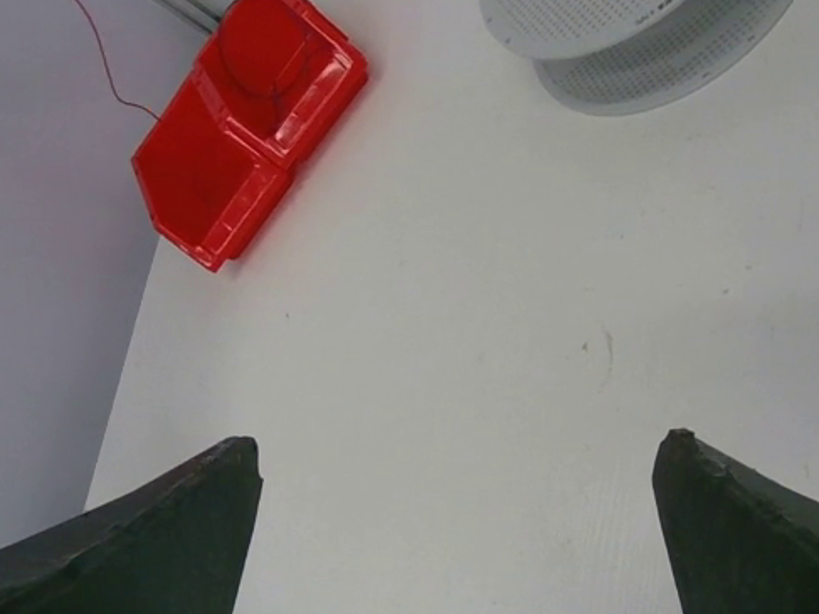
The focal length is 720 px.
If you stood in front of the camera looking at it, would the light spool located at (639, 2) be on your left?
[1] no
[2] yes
[2]

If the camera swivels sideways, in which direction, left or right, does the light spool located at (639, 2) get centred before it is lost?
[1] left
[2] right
[2]

